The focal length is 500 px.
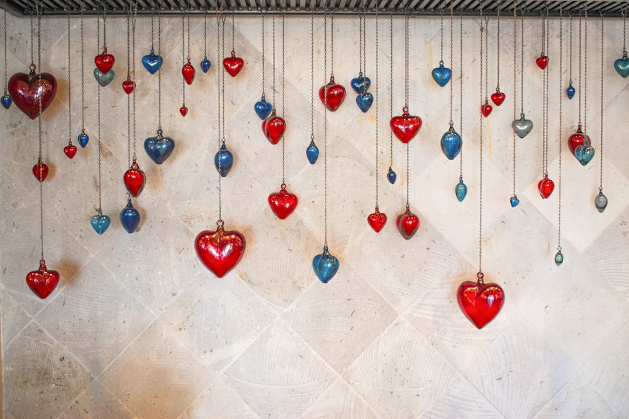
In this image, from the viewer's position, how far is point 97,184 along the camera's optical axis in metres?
1.85

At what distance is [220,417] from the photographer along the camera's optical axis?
1.85 meters

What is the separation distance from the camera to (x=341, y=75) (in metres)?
1.88

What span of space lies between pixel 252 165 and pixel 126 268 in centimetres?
60

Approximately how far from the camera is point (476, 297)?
1.79 metres

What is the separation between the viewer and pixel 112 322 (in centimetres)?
184

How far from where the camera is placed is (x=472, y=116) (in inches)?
75.0

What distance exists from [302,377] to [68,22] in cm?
157

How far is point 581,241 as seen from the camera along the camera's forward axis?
1920mm

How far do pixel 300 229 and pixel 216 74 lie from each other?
658mm

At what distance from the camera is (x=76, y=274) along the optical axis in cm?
184

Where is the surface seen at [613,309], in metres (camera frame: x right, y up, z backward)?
(1.15, -0.39, -1.92)

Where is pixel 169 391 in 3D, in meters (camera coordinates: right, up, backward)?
(-0.54, -0.67, -1.84)

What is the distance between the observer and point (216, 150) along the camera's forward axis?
1.87m

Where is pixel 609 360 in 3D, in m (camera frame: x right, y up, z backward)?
(1.13, -0.58, -1.92)

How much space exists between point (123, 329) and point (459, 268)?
4.20 feet

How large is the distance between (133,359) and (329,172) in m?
1.01

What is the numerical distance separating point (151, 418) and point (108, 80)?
4.10 ft
